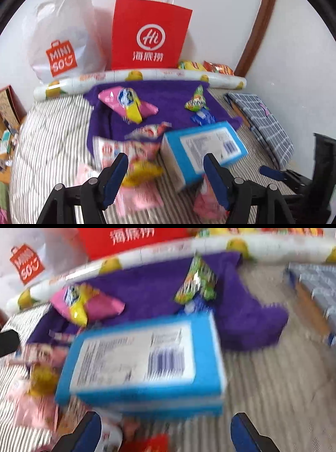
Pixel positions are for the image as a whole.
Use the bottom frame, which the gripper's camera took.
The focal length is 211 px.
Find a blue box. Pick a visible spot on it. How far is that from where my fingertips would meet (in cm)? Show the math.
Where the fingertips would meet: pixel (168, 417), depth ≈ 12.9 cm
Blue box: pixel (144, 362), depth ≈ 17.9 cm
Ahead = object depth - fingertip depth = 17.9 - 12.9 = 5.0 cm
Right of the fingertips ≈ -2.0 cm
Down from the fingertips ≈ -3.4 cm
Straight-line distance = √(ahead² + right² + down²) = √(5.0² + (-2.0)² + (-3.4)²) = 6.4 cm
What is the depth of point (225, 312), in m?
0.258
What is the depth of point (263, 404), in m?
0.193
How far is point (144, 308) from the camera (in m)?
0.326
